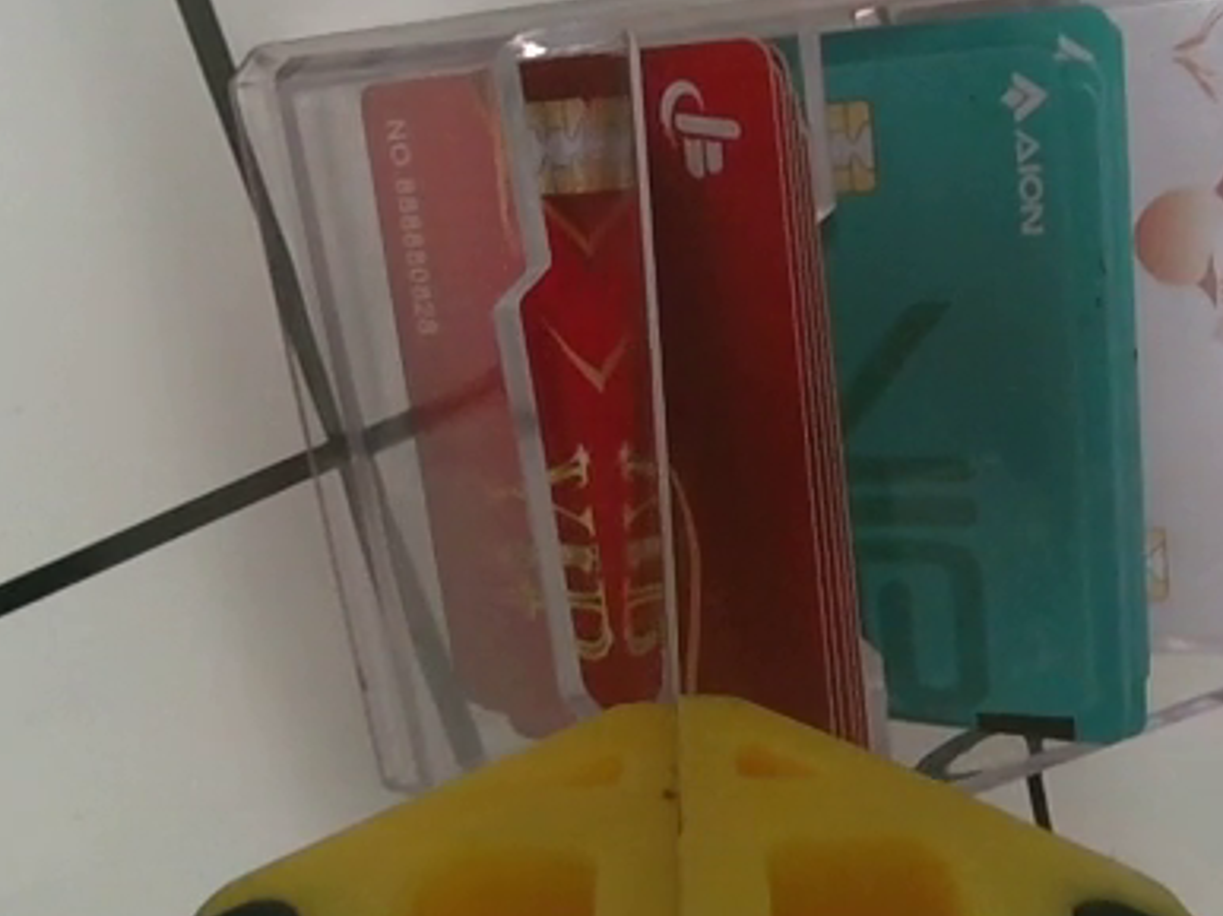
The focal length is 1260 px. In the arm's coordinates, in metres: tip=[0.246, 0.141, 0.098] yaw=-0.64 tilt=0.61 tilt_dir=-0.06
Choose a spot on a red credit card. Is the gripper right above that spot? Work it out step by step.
Red credit card: pixel (749, 375)
Spot straight below the gripper: (353, 504)
Gap right in the image ≈ 0.033 m
Gap up in the image ≈ 0.019 m
Image right, in the arm's axes = (cos(yaw), sin(yaw)) = (cos(-0.64), sin(-0.64)) = (0.802, -0.597)
Image up, in the arm's axes = (-sin(yaw), cos(yaw)) = (0.597, 0.802)
Move = gap right × image right + gap up × image up = 0.033 × (0.802, -0.597) + 0.019 × (0.597, 0.802) = (0.038, -0.004) m
Target = tip + move = (0.246, 0.141) + (0.038, -0.004) = (0.284, 0.137) m
Distance to move = √(0.038² + (-0.004)²) = 0.038 m
Lined up (within 0.02 m)? 0.038 ≥ 0.02, so no
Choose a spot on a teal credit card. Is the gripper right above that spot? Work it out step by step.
Teal credit card: pixel (980, 153)
Spot straight below the gripper: (353, 504)
Gap right in the image ≈ 0.061 m
Gap up in the image ≈ 0.044 m
Image right, in the arm's axes = (cos(yaw), sin(yaw)) = (cos(-0.64), sin(-0.64)) = (0.802, -0.597)
Image up, in the arm's axes = (-sin(yaw), cos(yaw)) = (0.597, 0.802)
Move = gap right × image right + gap up × image up = 0.061 × (0.802, -0.597) + 0.044 × (0.597, 0.802) = (0.075, -0.001) m
Target = tip + move = (0.246, 0.141) + (0.075, -0.001) = (0.321, 0.140) m
Distance to move = √(0.075² + (-0.001)²) = 0.075 m
Lined up (within 0.02 m)? 0.075 ≥ 0.02, so no
